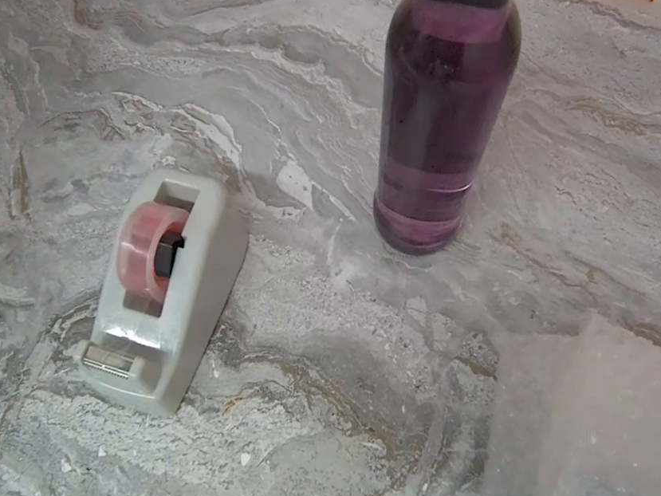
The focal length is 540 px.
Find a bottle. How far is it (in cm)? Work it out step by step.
Location: (452, 38)
Edge pixels: (392, 18), (519, 34)
Span in the image = √((519 − 392)² + (34 − 18)²) = 128 px
Real span ≈ 4.8 cm
Distance from the camera = focal length × real span ÷ span in the image = 540 × 4.8 ÷ 128 = 20.2 cm
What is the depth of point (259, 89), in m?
0.388
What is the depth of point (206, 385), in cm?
29.8
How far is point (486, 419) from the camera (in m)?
0.282
